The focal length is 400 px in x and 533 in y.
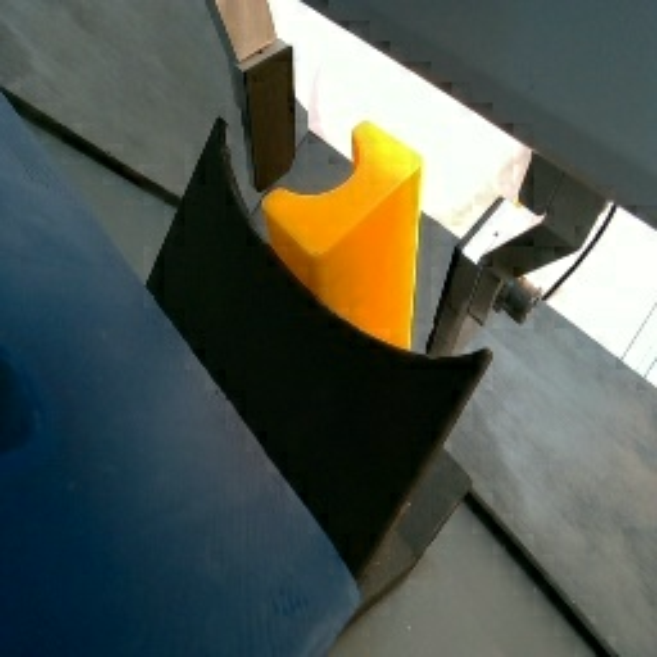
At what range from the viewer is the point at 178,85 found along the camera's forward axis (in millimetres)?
398

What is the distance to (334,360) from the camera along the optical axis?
113 millimetres

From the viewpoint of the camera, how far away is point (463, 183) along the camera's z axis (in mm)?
559

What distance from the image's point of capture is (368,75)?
66.3 cm

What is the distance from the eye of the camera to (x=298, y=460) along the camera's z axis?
115 mm

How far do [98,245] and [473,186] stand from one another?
0.57 meters

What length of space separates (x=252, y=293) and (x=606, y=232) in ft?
1.65

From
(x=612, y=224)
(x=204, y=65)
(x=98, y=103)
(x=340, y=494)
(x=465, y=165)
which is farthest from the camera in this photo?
(x=465, y=165)

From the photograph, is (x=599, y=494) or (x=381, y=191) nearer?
(x=381, y=191)

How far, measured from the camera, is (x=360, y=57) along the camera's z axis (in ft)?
2.21

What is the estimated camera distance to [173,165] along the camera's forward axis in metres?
0.38

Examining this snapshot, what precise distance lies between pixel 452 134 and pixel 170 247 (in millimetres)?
521

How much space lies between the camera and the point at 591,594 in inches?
10.25

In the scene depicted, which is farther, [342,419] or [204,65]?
[204,65]

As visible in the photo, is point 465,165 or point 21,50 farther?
point 465,165

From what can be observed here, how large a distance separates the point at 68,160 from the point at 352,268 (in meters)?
0.26

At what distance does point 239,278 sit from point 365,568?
78 mm

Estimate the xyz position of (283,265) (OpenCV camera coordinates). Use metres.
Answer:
(-0.012, -0.016, 0.127)

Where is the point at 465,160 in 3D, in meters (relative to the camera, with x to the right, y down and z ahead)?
(0.202, -0.179, 0.559)

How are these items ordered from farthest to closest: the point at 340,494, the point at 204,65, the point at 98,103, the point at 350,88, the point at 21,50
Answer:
the point at 350,88, the point at 204,65, the point at 98,103, the point at 21,50, the point at 340,494

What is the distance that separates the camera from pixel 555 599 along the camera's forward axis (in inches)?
10.31

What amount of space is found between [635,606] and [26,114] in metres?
0.48

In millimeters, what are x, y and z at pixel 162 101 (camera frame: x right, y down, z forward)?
(-150, -164, 380)
